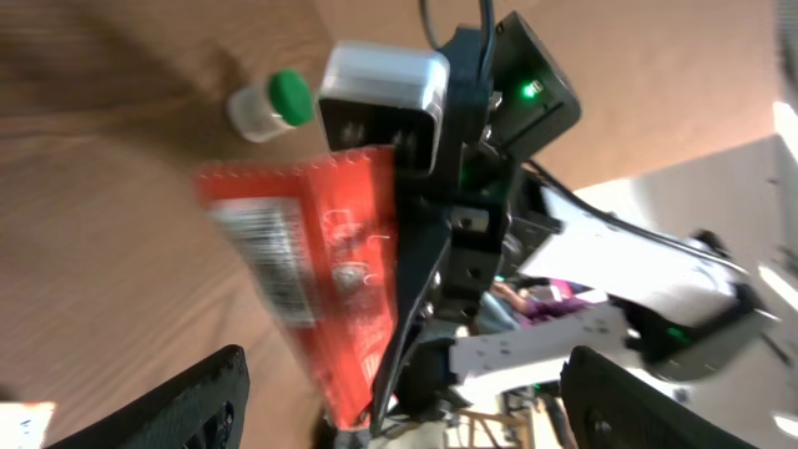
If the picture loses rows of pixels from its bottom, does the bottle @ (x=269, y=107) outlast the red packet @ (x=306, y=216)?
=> yes
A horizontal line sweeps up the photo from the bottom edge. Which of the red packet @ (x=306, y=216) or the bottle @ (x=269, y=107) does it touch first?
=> the red packet
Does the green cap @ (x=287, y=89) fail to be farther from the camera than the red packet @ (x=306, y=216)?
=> no
